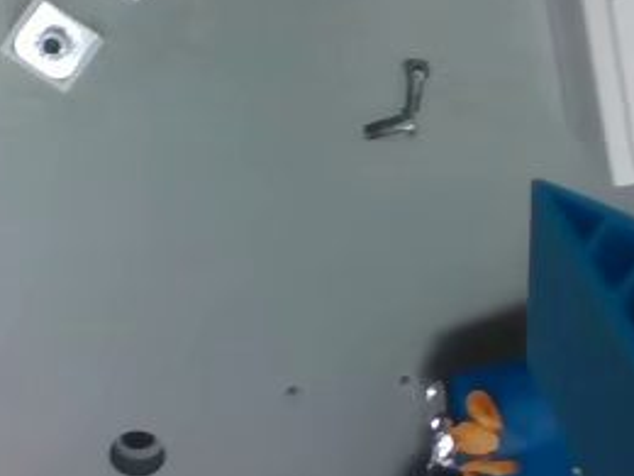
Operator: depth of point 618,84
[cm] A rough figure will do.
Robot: 38 centimeters
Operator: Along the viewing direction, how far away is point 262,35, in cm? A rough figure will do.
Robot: 42 centimeters
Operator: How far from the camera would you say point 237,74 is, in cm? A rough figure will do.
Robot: 43 centimeters
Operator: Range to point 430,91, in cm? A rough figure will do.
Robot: 43 centimeters
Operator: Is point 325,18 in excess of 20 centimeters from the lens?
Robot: yes
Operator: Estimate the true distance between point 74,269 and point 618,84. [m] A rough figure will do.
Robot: 0.17 meters
